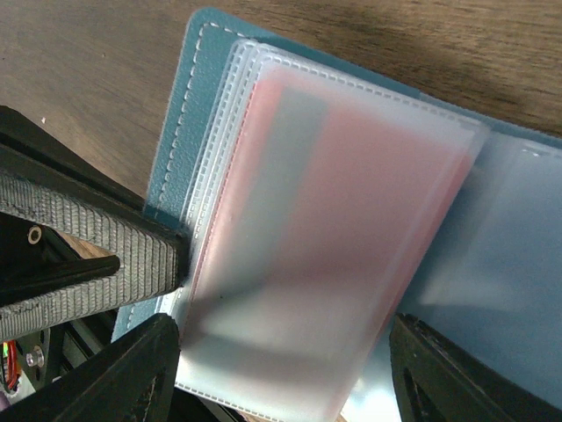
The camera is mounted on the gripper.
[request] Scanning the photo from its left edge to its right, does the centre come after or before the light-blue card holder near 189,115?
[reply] after
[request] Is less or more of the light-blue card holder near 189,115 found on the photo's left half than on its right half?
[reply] more
